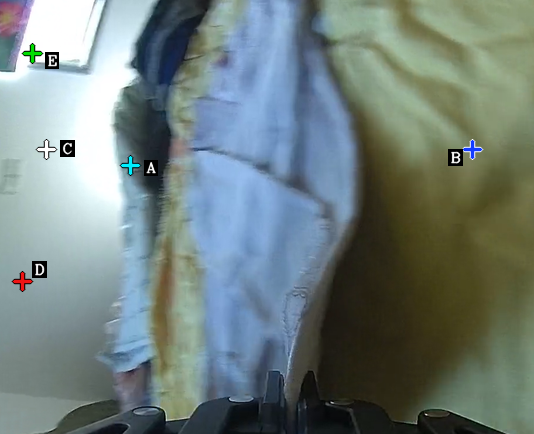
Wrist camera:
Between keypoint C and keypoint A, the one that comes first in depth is keypoint A.
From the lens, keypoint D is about 2.01 m away.
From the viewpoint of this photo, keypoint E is 1.94 m away.
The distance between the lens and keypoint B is 0.15 m.
